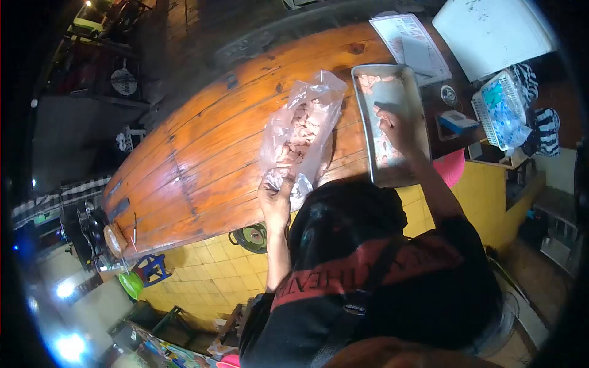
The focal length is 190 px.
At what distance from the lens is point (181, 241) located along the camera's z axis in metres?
0.713

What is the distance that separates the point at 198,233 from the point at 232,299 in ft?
4.611

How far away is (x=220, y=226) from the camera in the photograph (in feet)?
2.207

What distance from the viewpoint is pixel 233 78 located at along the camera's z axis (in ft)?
1.839

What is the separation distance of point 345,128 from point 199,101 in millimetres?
543

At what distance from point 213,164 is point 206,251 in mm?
1368

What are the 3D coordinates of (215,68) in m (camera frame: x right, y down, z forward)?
(-0.870, -1.186, 1.521)

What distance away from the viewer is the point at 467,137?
0.444m

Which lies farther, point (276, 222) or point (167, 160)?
point (167, 160)

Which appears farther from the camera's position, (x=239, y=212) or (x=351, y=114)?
(x=239, y=212)

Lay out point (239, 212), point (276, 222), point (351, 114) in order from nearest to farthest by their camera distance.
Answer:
point (276, 222)
point (351, 114)
point (239, 212)

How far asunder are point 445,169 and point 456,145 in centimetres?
51.9

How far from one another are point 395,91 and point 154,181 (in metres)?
1.041

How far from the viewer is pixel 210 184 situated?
0.648 meters

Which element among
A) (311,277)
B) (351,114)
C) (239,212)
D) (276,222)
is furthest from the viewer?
(239,212)

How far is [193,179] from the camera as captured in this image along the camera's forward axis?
65.3 centimetres

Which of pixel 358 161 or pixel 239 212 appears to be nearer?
pixel 358 161

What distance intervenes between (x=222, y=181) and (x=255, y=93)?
0.328 metres

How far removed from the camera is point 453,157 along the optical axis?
84.6 centimetres

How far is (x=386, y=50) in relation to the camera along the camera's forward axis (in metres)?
0.470

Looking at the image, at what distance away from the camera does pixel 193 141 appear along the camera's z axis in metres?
0.622

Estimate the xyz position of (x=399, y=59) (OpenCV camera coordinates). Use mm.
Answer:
(329, -421, 465)

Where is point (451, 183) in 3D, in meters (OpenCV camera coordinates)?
(0.931, -0.013, 0.899)
